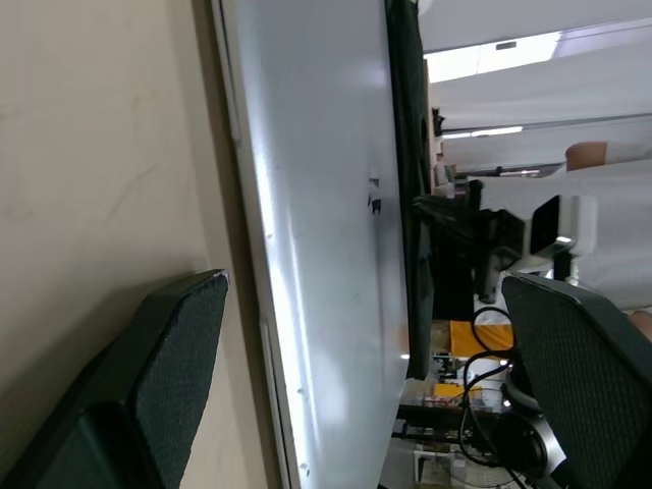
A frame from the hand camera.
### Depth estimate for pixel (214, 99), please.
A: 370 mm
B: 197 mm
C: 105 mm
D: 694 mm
C

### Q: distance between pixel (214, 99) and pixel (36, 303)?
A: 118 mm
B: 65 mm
B

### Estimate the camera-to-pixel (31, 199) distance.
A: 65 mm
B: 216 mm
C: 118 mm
A

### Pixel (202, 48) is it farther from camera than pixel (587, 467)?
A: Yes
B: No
A

